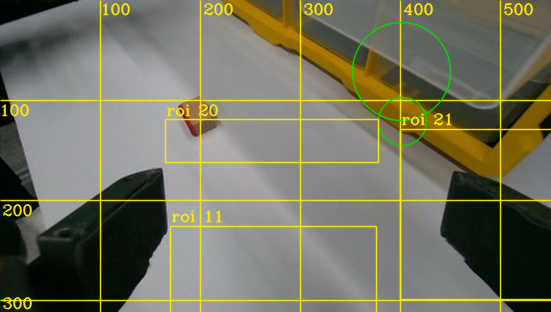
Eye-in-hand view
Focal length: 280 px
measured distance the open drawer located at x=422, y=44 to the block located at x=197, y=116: 7.7 inches.
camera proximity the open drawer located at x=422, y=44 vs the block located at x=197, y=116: The open drawer.
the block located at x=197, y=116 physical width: 1.1 inches.
